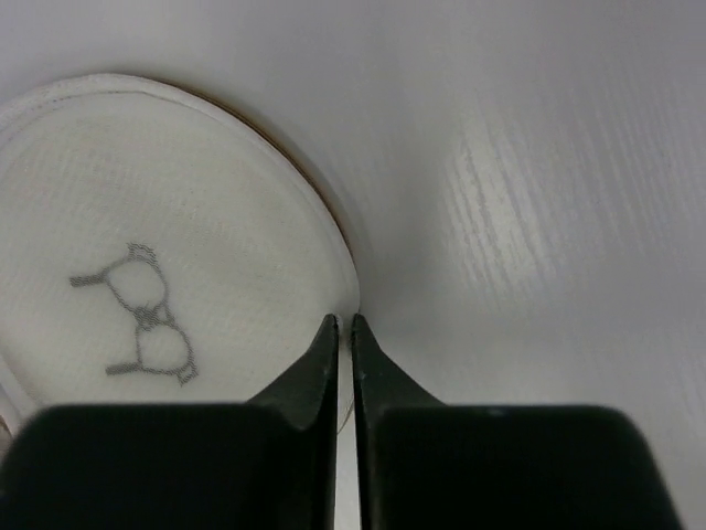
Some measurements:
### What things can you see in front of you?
A white fabric item with a printed icon, a pale surface, and your black gripper fingers.

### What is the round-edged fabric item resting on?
It is resting on a smooth, pale, slightly shiny surface.

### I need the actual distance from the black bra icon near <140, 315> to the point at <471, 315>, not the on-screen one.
119 millimeters

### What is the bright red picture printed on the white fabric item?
The picture on the fabric isn't red; it's a grey outline that looks like a bra.

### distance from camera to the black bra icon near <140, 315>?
158 millimeters

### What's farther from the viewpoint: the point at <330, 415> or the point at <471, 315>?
the point at <471, 315>

